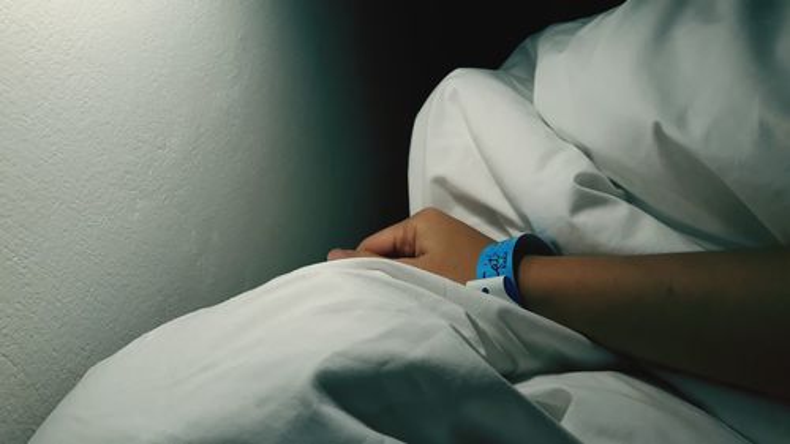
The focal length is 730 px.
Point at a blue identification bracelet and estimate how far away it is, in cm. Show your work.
Location: (507, 264)
Edge pixels: (477, 288), (539, 237)
Apparent span = √((539 - 477)² + (288 - 237)²) = 80 px
Real span ≈ 6.3 cm
Depth = focal length × real span / apparent span = 730 × 6.3 / 80 = 57.5 cm
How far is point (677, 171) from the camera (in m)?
0.533
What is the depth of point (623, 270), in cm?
51.6
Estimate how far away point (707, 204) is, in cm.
53.2
